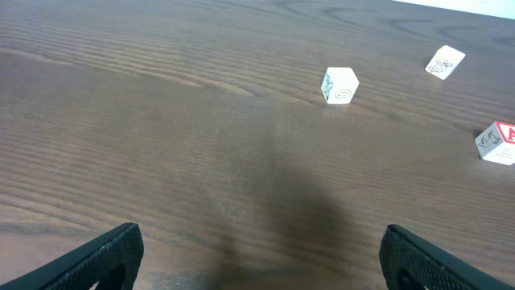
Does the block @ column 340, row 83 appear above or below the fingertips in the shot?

above

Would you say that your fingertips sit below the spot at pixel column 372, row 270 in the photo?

no

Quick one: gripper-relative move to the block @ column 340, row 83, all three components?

9 centimetres right / 1 centimetre up / 22 centimetres forward

